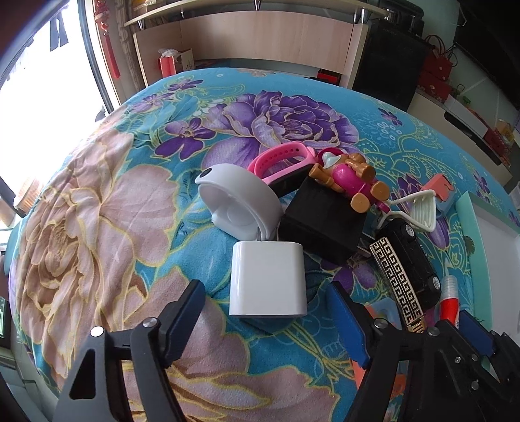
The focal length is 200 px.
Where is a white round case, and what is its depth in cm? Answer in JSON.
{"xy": [240, 201], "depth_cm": 10.5}
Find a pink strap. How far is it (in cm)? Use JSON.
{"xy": [279, 159], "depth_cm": 17.4}
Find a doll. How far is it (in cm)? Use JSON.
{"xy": [348, 179], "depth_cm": 11.7}
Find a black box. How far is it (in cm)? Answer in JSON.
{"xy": [322, 221], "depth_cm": 11.9}
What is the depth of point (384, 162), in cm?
19.0
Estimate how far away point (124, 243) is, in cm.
13.0
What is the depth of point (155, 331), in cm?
6.4
